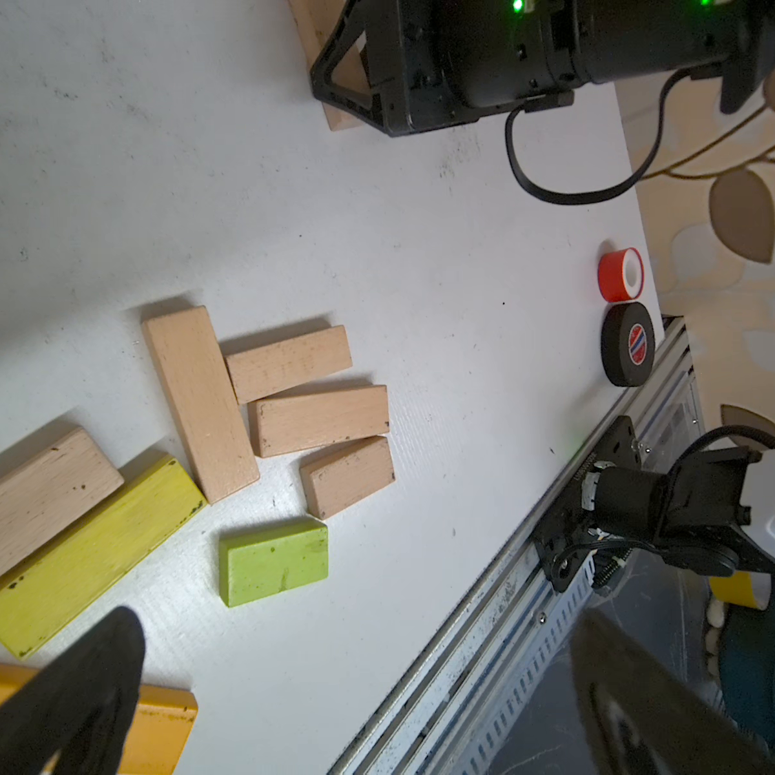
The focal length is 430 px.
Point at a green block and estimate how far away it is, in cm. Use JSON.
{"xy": [271, 560], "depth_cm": 23.3}
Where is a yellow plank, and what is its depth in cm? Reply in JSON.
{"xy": [30, 604], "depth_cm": 17.5}
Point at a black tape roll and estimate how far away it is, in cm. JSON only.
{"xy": [628, 340], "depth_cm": 45.8}
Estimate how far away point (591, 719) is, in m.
0.086
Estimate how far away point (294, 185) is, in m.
0.253
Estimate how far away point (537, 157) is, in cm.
39.2
